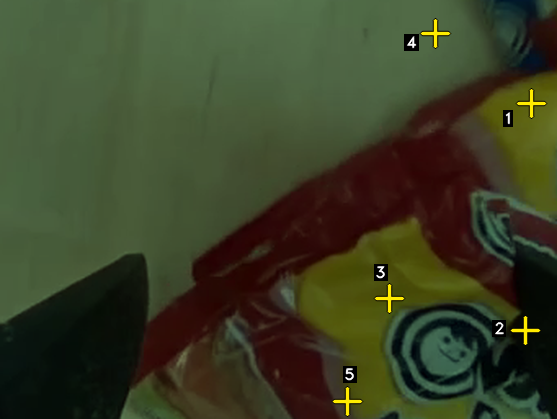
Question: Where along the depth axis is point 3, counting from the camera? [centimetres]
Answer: 10.6 centimeters

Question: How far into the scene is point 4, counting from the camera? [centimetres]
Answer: 13.8 centimeters

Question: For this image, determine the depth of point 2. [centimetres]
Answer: 9.9 centimeters

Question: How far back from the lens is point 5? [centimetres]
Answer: 10.8 centimeters

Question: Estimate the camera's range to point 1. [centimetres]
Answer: 11.7 centimeters

